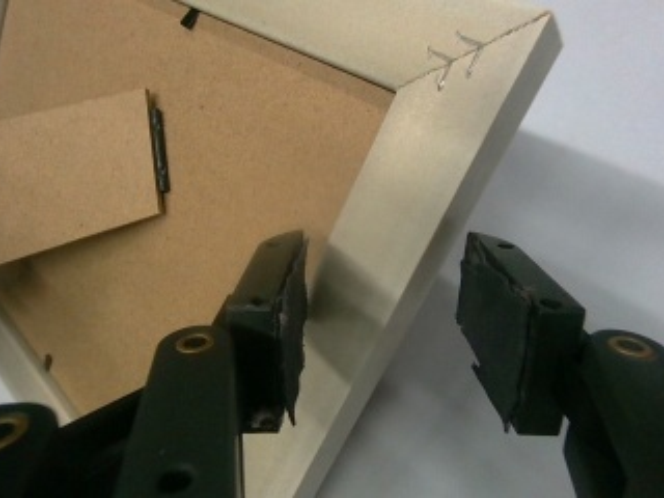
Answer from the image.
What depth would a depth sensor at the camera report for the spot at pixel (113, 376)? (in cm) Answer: 17.0cm
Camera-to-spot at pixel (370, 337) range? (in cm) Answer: 11.2cm
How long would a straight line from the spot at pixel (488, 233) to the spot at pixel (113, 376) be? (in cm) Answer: 15.5cm
